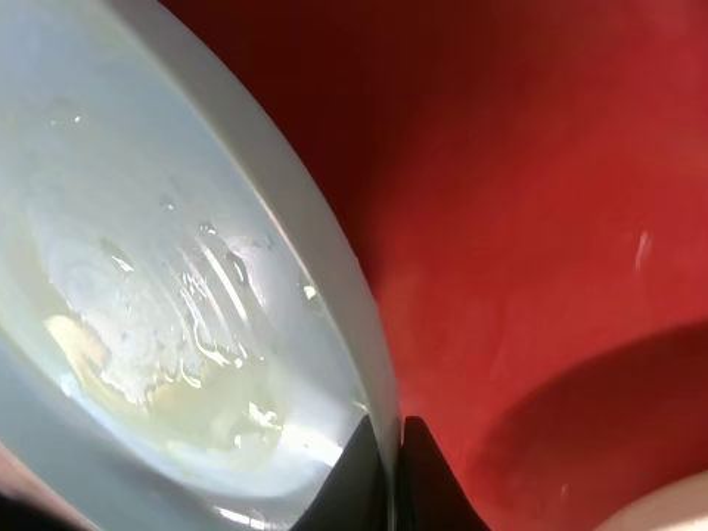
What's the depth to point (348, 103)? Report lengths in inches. 3.8 inches
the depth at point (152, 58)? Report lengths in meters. 0.096 meters
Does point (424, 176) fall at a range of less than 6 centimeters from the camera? no
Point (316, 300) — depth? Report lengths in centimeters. 10.5 centimeters
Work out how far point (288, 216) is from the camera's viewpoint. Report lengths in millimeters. 100 millimeters
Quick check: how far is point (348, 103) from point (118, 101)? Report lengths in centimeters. 4.9 centimeters
